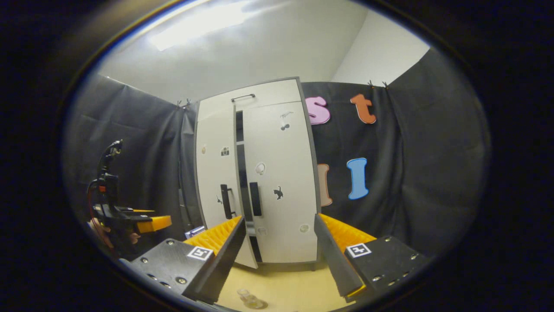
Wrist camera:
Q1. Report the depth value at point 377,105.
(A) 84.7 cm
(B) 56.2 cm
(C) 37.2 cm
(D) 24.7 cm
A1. (A) 84.7 cm

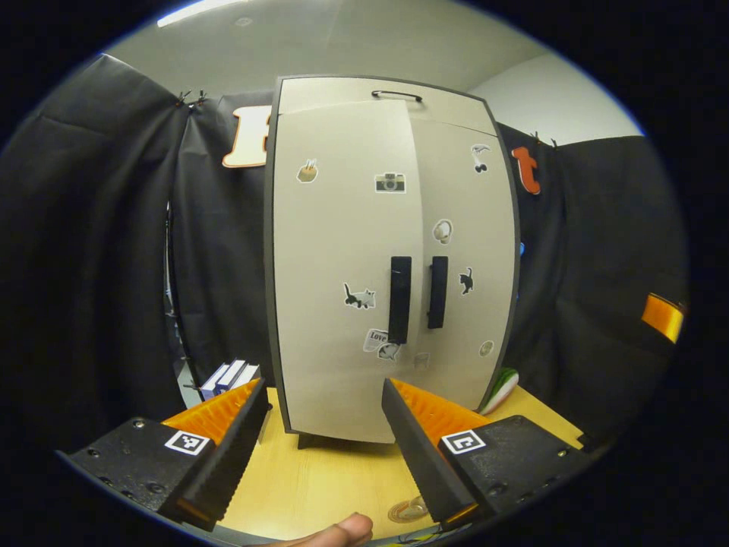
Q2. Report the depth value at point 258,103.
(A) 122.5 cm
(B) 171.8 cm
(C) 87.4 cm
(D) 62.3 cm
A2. (D) 62.3 cm

